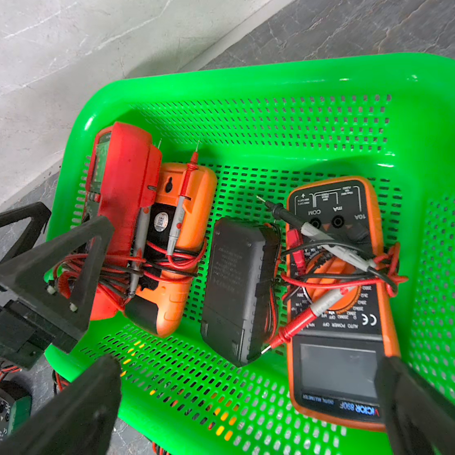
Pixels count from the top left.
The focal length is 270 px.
> A tight bounding box around the orange multimeter at [155, 307] must grow to also include the Victor multimeter at [337, 350]. Which side edge has to be pushed outward, the right or left one?
right
> Suppose each object is pasted where the other one was. Is the orange multimeter at [155, 307] now to the right or left of the Victor multimeter at [337, 350]?
right
